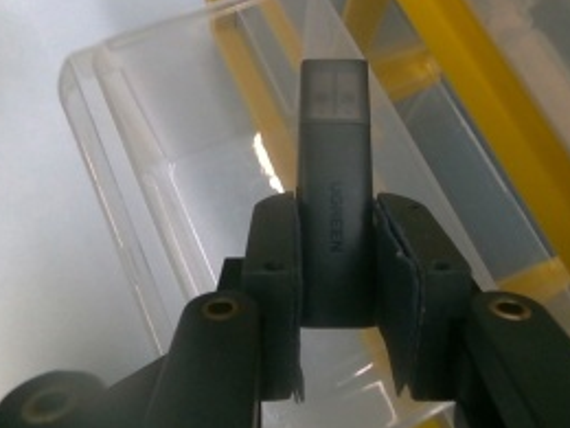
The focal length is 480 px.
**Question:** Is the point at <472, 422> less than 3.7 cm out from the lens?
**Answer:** no

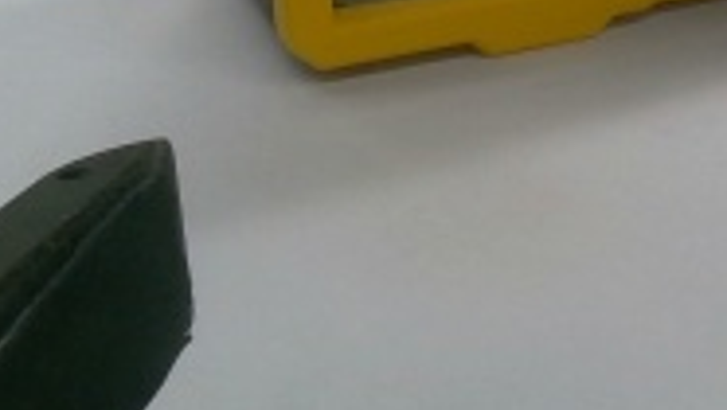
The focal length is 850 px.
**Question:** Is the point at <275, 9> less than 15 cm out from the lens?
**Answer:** no

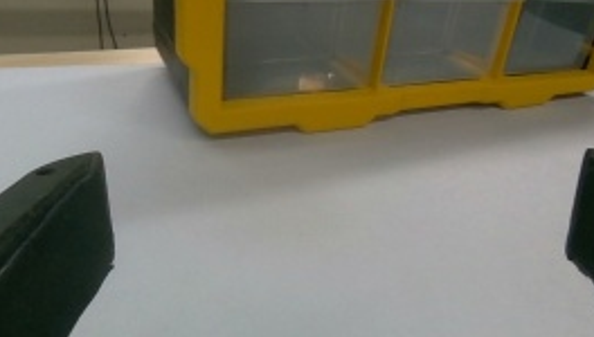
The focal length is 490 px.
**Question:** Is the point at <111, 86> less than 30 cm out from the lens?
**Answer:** no

